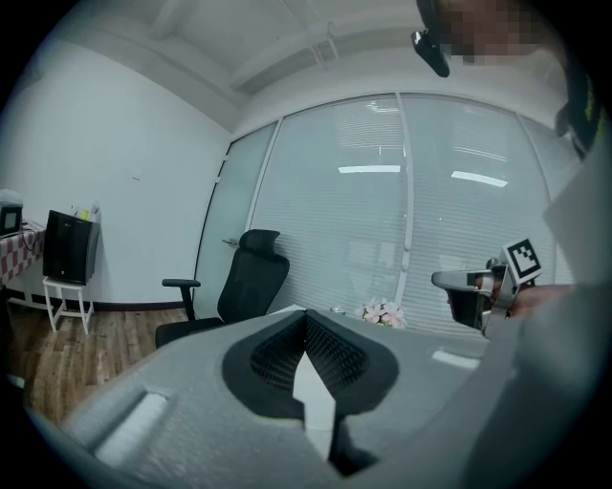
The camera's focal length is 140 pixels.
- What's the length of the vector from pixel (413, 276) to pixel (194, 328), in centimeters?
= 127.1
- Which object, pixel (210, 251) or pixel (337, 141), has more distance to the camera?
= pixel (210, 251)
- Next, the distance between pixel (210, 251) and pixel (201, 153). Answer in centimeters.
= 123.8
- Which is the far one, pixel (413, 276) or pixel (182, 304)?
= pixel (182, 304)
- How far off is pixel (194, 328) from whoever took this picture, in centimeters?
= 69.4
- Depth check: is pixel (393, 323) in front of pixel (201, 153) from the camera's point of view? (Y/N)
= Y
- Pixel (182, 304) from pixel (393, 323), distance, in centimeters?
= 223.4
